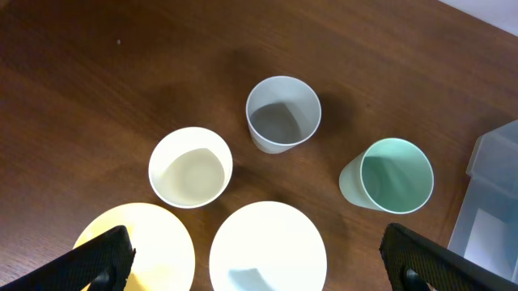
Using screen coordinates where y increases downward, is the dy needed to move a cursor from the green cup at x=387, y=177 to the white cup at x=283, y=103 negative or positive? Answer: negative
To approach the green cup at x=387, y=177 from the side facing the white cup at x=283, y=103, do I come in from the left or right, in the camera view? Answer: left
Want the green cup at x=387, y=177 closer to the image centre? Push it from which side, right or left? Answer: right
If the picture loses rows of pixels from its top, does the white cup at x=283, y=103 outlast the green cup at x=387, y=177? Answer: no
